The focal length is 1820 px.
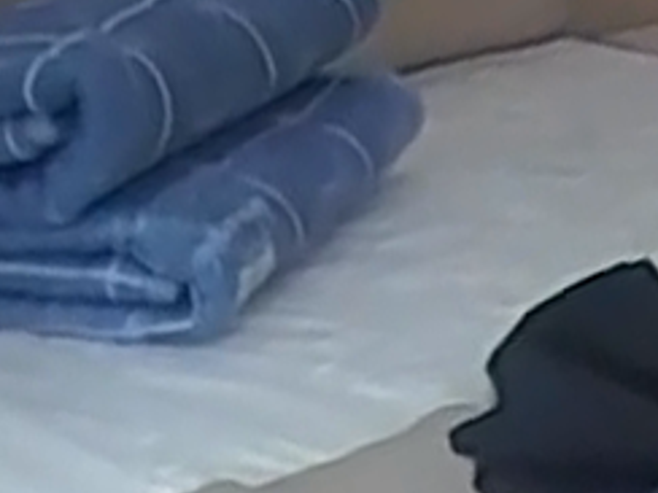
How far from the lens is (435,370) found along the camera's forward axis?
112.8 centimetres

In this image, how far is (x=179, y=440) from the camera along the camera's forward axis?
1.030 m

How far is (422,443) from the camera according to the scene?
1001 millimetres

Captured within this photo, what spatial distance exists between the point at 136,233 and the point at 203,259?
0.154 ft

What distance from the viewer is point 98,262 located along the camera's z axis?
1.177 metres

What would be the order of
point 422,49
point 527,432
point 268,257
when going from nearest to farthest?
point 527,432 < point 268,257 < point 422,49

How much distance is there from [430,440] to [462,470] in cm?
4.5

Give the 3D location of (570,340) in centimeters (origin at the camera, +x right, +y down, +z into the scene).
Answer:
(13.6, 5.3, 106.4)

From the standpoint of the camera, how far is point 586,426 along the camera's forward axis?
3.216ft

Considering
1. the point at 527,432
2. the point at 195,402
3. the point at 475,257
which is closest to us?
the point at 527,432

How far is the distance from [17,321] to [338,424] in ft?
0.882

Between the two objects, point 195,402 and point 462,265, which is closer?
point 195,402

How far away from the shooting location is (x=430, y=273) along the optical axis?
1.301 metres

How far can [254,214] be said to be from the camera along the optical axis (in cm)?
122.3

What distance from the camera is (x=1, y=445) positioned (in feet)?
3.383

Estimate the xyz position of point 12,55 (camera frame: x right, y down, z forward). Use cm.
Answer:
(-20.2, -12.2, 114.6)

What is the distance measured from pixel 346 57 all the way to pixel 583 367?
46.7 cm

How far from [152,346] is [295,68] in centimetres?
30.8

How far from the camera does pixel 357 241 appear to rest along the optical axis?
52.81 inches

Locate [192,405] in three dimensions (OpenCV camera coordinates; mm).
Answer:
(-81, 95, 1090)

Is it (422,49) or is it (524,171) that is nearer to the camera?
(524,171)

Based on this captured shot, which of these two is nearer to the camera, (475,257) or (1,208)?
(1,208)

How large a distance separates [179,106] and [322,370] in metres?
0.233
